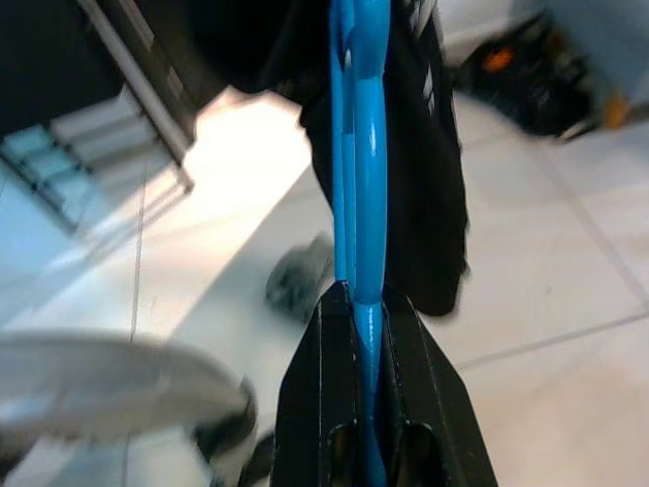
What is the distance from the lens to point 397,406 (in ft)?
0.222

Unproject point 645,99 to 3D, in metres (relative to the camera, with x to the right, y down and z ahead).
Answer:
(0.680, -0.305, 0.876)

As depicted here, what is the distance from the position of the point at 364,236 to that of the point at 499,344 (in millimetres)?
865

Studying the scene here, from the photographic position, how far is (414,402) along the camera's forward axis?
67mm

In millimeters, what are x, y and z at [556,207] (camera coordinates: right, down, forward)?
(525, -81, 938)

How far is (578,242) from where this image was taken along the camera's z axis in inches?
35.03

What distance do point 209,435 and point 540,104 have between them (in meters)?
1.010

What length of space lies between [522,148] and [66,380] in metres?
1.066

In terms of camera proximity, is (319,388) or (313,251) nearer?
(319,388)

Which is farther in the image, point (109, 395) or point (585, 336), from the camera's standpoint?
point (585, 336)

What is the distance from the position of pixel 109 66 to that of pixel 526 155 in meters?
1.023

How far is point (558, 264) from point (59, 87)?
1.172 m

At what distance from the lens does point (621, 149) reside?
98.0cm

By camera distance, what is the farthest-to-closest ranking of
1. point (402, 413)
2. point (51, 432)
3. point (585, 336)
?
point (585, 336)
point (51, 432)
point (402, 413)

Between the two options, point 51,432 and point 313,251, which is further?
point 313,251

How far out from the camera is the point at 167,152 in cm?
113.7

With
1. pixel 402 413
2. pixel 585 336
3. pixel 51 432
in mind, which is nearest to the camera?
pixel 402 413

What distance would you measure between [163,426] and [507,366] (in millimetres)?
666

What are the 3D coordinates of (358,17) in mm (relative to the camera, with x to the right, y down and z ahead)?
(6, -38, 68)

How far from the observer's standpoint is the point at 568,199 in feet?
3.090

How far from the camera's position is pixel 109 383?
334 millimetres

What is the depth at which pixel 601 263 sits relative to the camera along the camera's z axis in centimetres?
86.0

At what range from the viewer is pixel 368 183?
0.075 metres
